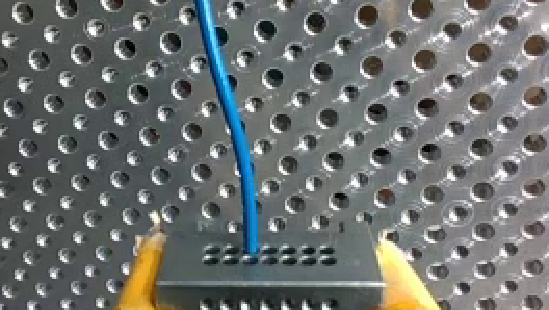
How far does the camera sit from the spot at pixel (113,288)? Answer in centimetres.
around 32.2 centimetres
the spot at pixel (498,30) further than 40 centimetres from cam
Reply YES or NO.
NO
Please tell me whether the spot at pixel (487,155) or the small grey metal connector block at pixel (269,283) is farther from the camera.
the spot at pixel (487,155)
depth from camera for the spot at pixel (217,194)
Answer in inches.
around 11.3 inches
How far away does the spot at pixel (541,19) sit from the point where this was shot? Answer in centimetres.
around 23.5 centimetres
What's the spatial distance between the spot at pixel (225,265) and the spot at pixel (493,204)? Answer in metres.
around 0.179 metres
